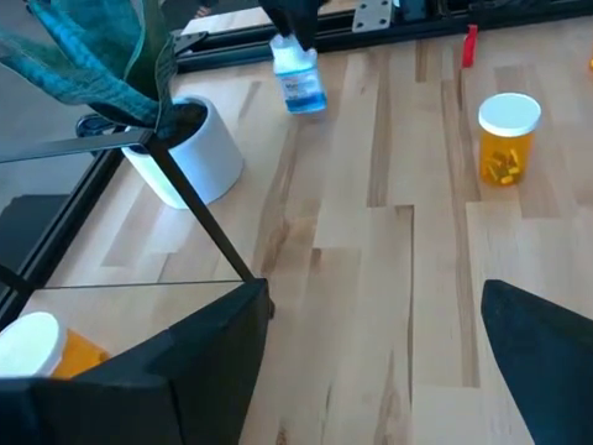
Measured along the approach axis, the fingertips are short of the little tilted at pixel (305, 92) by 37.0 cm.
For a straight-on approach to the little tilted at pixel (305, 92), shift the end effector 5.0 cm left and 4.4 cm up.
